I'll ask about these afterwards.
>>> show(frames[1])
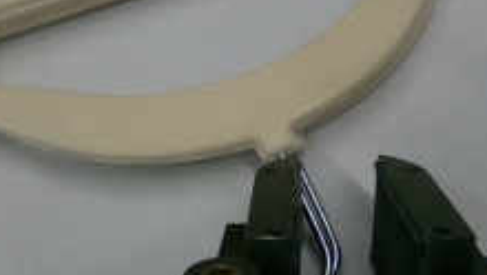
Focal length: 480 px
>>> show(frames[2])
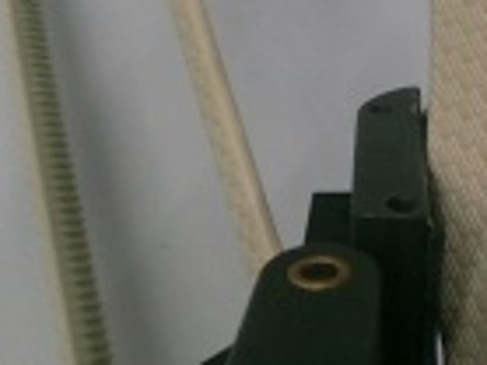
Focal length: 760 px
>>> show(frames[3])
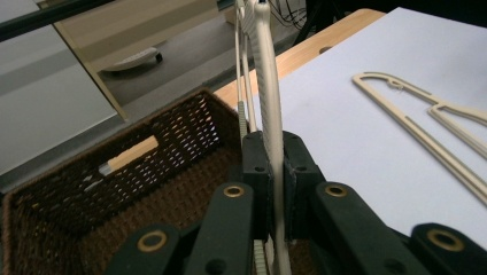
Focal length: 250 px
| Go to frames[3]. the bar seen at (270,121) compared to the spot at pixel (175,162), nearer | The bar seen at (270,121) |
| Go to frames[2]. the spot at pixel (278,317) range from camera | 2.6 inches |
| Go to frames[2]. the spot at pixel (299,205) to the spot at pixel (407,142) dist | 3.0 inches |
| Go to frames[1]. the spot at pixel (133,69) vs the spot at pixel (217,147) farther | The spot at pixel (133,69) |
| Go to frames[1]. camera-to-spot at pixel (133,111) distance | 5.0 inches |
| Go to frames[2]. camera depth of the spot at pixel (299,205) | 6.4 inches |
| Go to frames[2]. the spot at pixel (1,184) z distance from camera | 7.3 inches |
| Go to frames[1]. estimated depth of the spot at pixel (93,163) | 4.9 inches |
